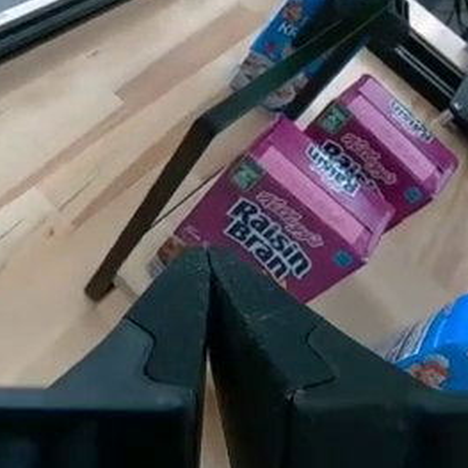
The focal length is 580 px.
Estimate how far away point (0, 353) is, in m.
0.338
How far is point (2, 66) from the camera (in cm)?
45.7
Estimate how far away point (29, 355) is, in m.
0.344
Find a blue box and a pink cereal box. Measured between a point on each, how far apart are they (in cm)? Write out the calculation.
Blue box: at (465, 349), depth ≈ 24.3 cm
Pink cereal box: at (287, 210), depth ≈ 26.4 cm
Difference across the image ≈ 9.2 cm
Depth difference = 26.4 − 24.3 = 2.1 cm
Straight-line distance = √(difference across the image² + depth difference²) = √(9.2² + 2.1²) = 9.4 cm
